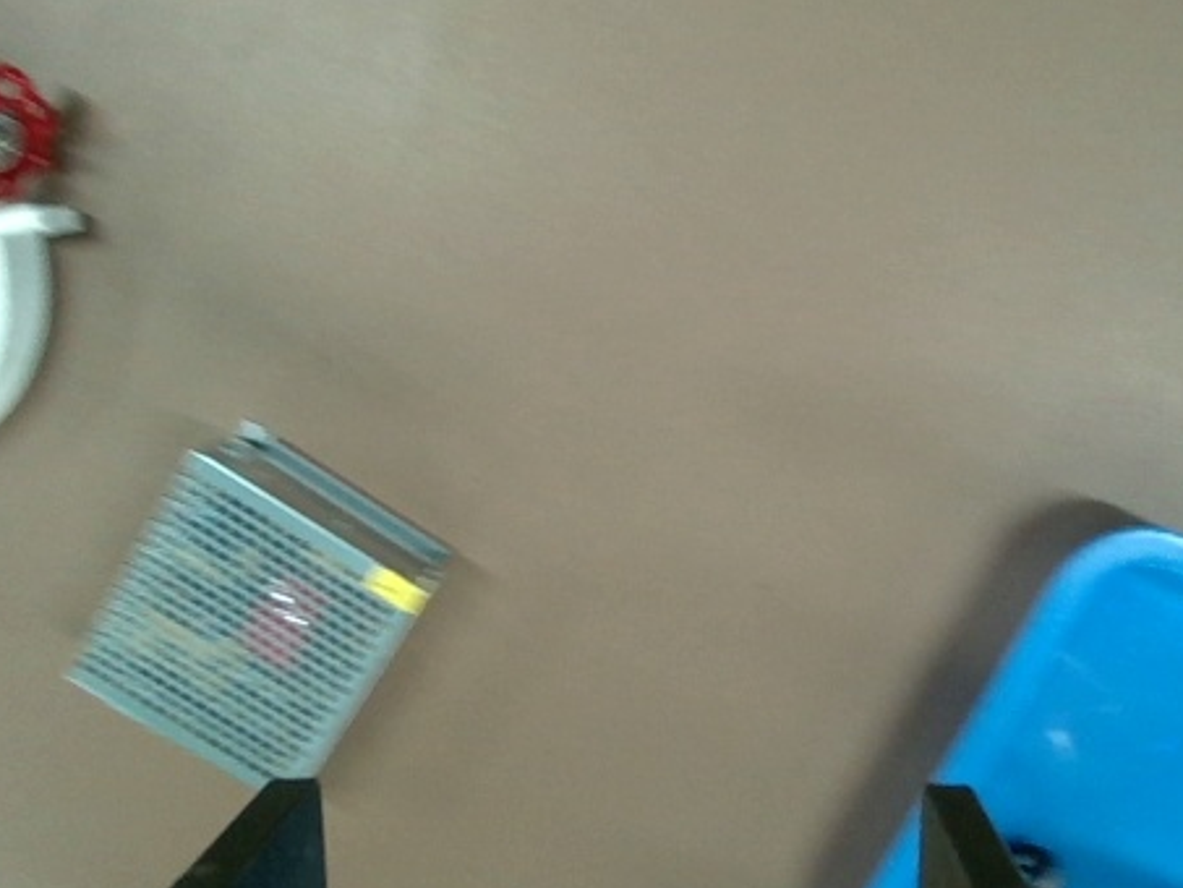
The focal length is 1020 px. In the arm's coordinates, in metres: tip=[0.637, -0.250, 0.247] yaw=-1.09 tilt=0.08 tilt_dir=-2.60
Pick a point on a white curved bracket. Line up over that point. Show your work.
White curved bracket: pixel (11, 236)
Spot straight below the gripper: (656, 503)
Gap right in the picture ≈ -0.236 m
Gap up in the picture ≈ 0.111 m
Picture right, in the arm's axes = (cos(yaw), sin(yaw)) = (cos(-1.09), sin(-1.09)) = (0.462, -0.887)
Picture up, in the arm's axes = (-sin(yaw), cos(yaw)) = (0.887, 0.462)
Move = gap right × picture right + gap up × picture up = -0.236 × (0.462, -0.887) + 0.111 × (0.887, 0.462) = (-0.011, 0.261) m
Goal = tip + move = (0.637, -0.250) + (-0.011, 0.261) = (0.626, 0.011) m
Length of the move = √((-0.011)² + 0.261²) = 0.261 m
Already lined up (within 0.02 m)? 0.261 ≥ 0.02, so no
